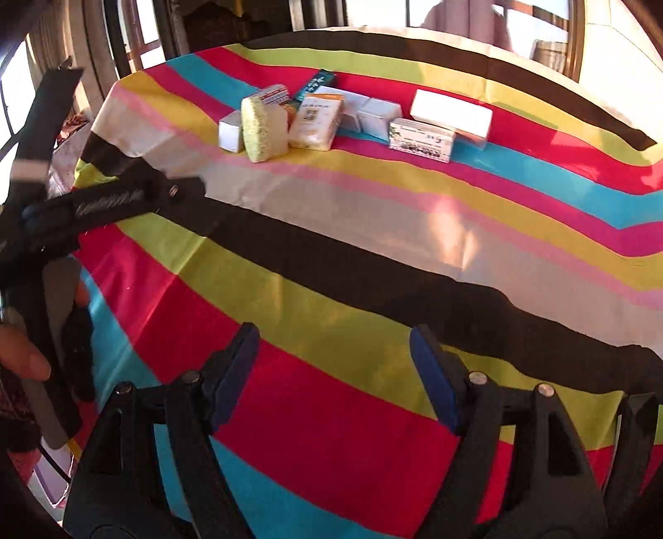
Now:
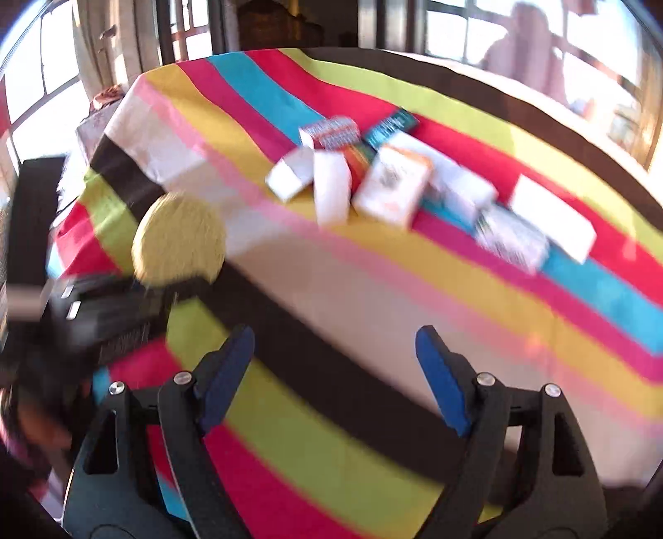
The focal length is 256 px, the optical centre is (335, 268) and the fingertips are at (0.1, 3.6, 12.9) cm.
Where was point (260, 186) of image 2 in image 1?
[217, 146]
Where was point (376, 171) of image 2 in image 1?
[299, 113]
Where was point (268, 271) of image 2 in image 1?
[225, 194]
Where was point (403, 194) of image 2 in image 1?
[322, 123]
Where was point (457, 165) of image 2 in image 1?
[369, 98]
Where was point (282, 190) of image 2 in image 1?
[229, 143]
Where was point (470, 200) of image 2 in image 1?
[379, 117]
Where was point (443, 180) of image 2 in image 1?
[357, 110]
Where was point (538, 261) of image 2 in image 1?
[448, 149]
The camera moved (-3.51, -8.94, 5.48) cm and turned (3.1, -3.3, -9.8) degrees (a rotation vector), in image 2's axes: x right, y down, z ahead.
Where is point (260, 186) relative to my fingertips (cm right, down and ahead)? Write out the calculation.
Match in image 1: (217, 146)
Lens distortion: too large to triangulate
Depth by eye ≈ 27.7 cm
Right of the camera ≈ -8.7 cm
Down from the camera ≈ -9.5 cm
From the fingertips = (right, down, depth) - fingertips = (-8.7, -9.5, 27.7) - (0.1, 3.6, 12.9) = (-8.8, -13.1, 14.8) cm
Is that point where the fingertips would close? no
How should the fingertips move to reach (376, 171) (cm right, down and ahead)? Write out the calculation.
Match in image 1: (299, 113)
Lens distortion: too large to triangulate
Depth by eye ≈ 23.3 cm
Right of the camera ≈ 3.9 cm
Down from the camera ≈ -9.4 cm
From the fingertips = (right, down, depth) - fingertips = (3.9, -9.4, 23.3) - (0.1, 3.6, 12.9) = (3.8, -13.0, 10.4) cm
Is that point where the fingertips would close? no
